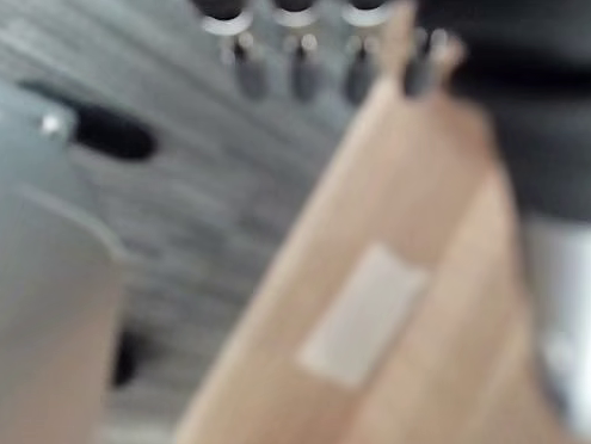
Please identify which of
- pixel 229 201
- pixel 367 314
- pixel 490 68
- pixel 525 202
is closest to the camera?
pixel 490 68

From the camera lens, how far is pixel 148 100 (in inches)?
20.06

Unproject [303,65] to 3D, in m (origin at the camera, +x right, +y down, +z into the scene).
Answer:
(0.004, -0.062, 0.146)

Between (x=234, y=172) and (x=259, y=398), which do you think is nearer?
(x=234, y=172)

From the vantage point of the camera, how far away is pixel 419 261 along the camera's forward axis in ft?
2.174

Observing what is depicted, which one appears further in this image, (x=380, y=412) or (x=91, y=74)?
(x=380, y=412)

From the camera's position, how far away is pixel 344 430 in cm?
72.5

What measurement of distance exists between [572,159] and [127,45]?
0.523 metres

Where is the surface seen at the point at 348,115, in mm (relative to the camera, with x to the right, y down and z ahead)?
(85, -171, 590)

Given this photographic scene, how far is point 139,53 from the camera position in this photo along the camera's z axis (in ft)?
1.608

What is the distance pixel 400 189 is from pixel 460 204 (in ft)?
0.425

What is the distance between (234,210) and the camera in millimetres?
588

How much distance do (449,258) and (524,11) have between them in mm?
662

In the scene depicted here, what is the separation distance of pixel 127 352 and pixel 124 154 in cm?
29.9

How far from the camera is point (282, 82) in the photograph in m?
0.547

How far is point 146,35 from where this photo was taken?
0.486 meters

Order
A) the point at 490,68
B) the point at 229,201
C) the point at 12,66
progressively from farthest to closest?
the point at 229,201
the point at 12,66
the point at 490,68

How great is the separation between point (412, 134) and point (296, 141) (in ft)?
0.627

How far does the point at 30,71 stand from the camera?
0.467 metres

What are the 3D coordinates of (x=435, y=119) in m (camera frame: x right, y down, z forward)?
(0.234, -0.171, 0.601)

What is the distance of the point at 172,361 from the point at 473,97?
2.095ft

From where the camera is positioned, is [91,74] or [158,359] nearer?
[91,74]

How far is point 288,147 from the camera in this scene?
580 mm
